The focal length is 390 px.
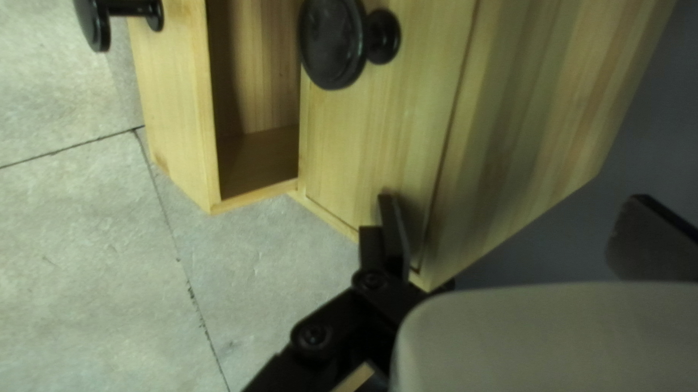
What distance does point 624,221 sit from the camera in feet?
0.48

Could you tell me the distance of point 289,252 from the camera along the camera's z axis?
332 mm

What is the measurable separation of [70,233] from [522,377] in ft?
0.74

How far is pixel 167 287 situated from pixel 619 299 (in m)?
0.26

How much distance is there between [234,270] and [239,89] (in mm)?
142

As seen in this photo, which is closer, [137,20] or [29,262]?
[137,20]

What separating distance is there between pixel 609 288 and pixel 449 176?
0.06 m

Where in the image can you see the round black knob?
(91, 22)

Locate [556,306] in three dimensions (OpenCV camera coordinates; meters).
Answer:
(0.041, 0.022, 0.076)

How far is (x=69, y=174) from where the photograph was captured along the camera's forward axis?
0.635 ft

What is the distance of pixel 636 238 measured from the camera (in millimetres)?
139

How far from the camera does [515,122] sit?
0.450 feet

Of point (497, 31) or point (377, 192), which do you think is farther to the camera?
point (377, 192)

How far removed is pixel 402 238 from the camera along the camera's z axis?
0.12 metres

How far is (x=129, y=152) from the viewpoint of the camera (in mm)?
208

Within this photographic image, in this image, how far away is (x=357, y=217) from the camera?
0.16m

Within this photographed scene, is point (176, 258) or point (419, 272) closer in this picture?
point (419, 272)

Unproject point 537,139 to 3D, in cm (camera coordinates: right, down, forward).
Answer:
(7.7, -2.3, 15.9)
